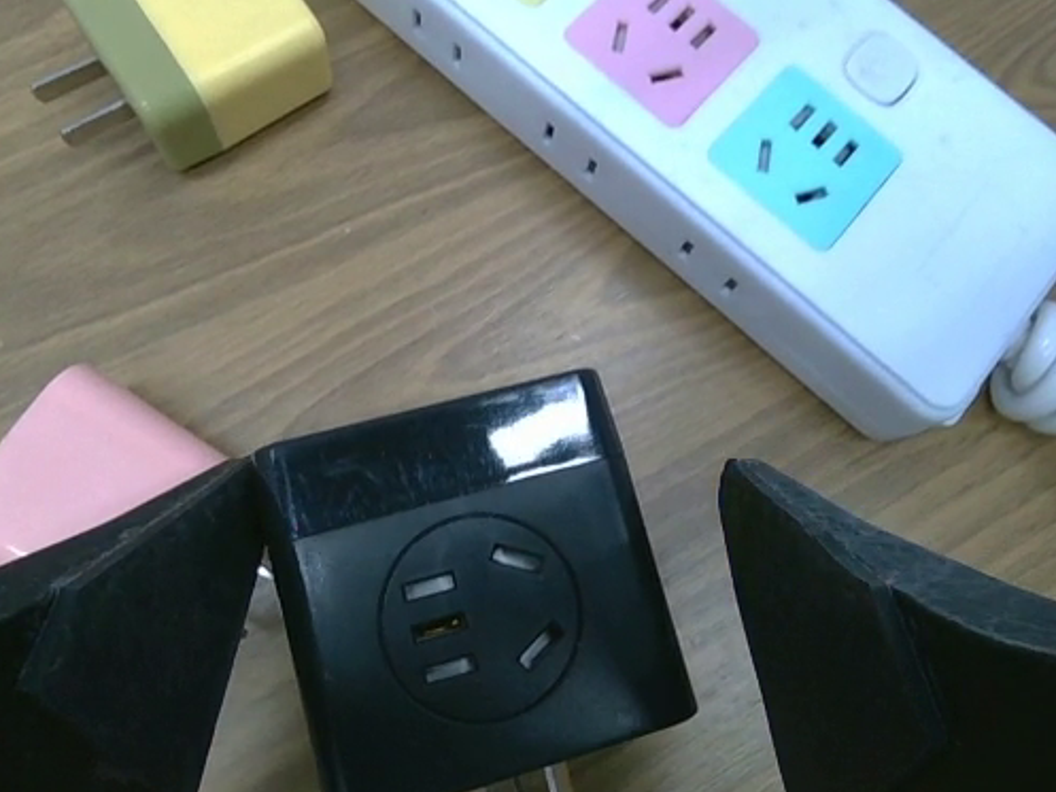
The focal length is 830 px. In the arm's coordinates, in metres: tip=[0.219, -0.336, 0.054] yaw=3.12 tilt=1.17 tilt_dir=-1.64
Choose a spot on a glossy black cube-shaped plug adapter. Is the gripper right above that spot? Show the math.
Glossy black cube-shaped plug adapter: at (468, 608)
Where the gripper would land: (493, 476)
Offset right in the picture ≈ -0.005 m
Offset up in the picture ≈ -0.023 m
Picture right, in the arm's axes = (cos(yaw), sin(yaw)) = (cos(3.12), sin(3.12)) = (-1.000, 0.022)
Picture up, in the arm's axes = (-sin(yaw), cos(yaw)) = (-0.022, -1.000)
Move = offset right × picture right + offset up × picture up = -0.005 × (-1.000, 0.022) + (-0.023) × (-0.022, -1.000) = (0.006, 0.023) m
Target = tip + move = (0.219, -0.336) + (0.006, 0.023) = (0.225, -0.313) m
Length of the move = √(0.006² + 0.023²) = 0.024 m
Lined up (within 0.02 m)? 0.024 ≥ 0.02, so no
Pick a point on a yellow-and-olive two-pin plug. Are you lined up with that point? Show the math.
Yellow-and-olive two-pin plug: at (213, 35)
Where the gripper would land: (493, 476)
Offset right in the picture ≈ -0.060 m
Offset up in the picture ≈ 0.097 m
Picture right, in the arm's axes = (cos(yaw), sin(yaw)) = (cos(3.12), sin(3.12)) = (-1.000, 0.022)
Picture up, in the arm's axes = (-sin(yaw), cos(yaw)) = (-0.022, -1.000)
Move = offset right × picture right + offset up × picture up = -0.060 × (-1.000, 0.022) + 0.097 × (-0.022, -1.000) = (0.058, -0.098) m
Target = tip + move = (0.219, -0.336) + (0.058, -0.098) = (0.277, -0.434) m
Length of the move = √(0.058² + (-0.098)²) = 0.114 m
Lined up (within 0.02 m)? 0.114 ≥ 0.02, so no
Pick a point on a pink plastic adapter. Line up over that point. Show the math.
Pink plastic adapter: at (64, 480)
Where the gripper would land: (493, 476)
Offset right in the picture ≈ -0.079 m
Offset up in the picture ≈ 0.000 m
Picture right, in the arm's axes = (cos(yaw), sin(yaw)) = (cos(3.12), sin(3.12)) = (-1.000, 0.022)
Picture up, in the arm's axes = (-sin(yaw), cos(yaw)) = (-0.022, -1.000)
Move = offset right × picture right + offset up × picture up = -0.079 × (-1.000, 0.022) + 0.000 × (-0.022, -1.000) = (0.079, -0.002) m
Target = tip + move = (0.219, -0.336) + (0.079, -0.002) = (0.298, -0.338) m
Length of the move = √(0.079² + (-0.002)²) = 0.079 m
Lined up to begin with (within 0.02 m)? 0.079 ≥ 0.02, so no
